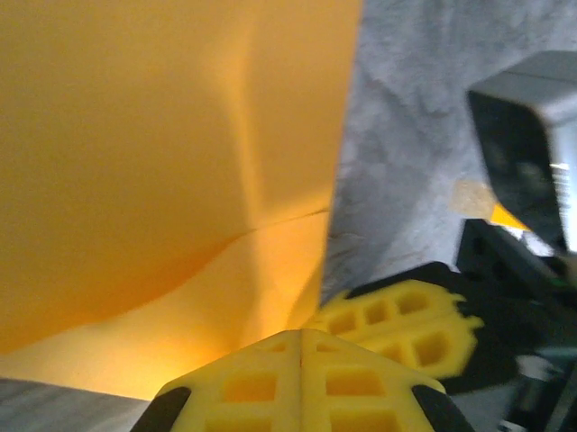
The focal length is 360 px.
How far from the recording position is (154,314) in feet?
0.26

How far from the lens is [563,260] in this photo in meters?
0.12

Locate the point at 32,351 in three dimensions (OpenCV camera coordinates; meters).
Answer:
(-0.047, 0.024, 0.063)

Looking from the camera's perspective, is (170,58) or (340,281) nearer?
(170,58)

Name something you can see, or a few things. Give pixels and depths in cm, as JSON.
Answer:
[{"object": "paper", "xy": [163, 162], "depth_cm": 7.2}]

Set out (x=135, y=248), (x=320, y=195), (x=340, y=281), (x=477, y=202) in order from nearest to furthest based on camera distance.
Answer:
1. (x=135, y=248)
2. (x=320, y=195)
3. (x=340, y=281)
4. (x=477, y=202)

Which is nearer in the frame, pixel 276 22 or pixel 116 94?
pixel 116 94

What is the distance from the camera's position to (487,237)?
0.430 feet

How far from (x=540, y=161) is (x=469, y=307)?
4.8 cm

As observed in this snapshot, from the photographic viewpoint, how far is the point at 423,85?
14.9 cm

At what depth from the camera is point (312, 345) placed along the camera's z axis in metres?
0.08

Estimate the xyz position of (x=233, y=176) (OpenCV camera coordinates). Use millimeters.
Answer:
(-14, -10, 87)

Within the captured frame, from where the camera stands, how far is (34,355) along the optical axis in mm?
63

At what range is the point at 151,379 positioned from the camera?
82 millimetres

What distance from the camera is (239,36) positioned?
77mm

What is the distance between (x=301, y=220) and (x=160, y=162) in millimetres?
51

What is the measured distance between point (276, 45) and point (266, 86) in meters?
0.01
